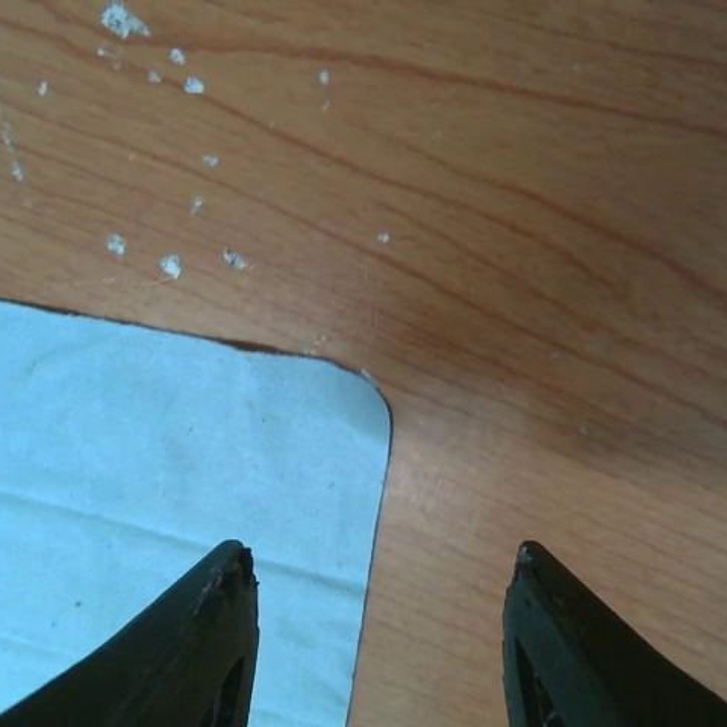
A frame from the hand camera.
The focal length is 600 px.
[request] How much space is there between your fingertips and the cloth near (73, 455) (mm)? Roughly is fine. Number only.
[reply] 85
